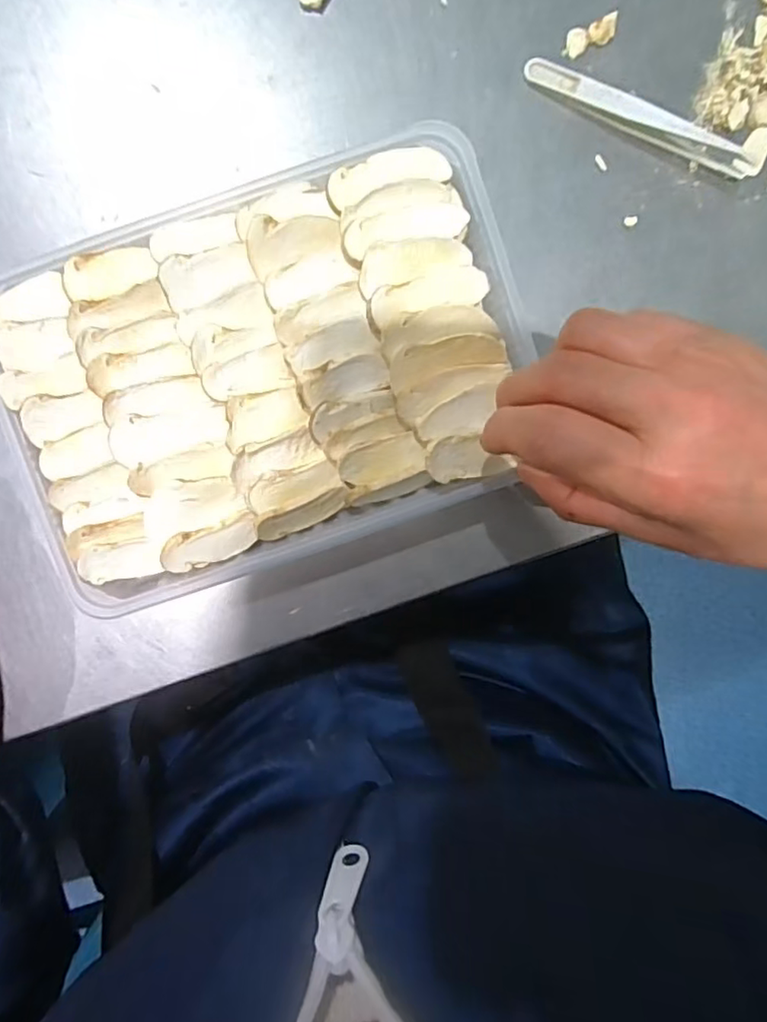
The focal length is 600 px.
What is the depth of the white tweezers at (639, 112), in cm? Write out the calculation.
Opposite edges: (525, 64), (756, 173)
Physical size across the line of sight ≈ 11.9 cm
Apparent size = √((756 − 525)² + (173 − 64)²) = 255 px
Distance = focal length × physical size ÷ apparent size = 600 × 11.9 ÷ 255 = 28.0 cm
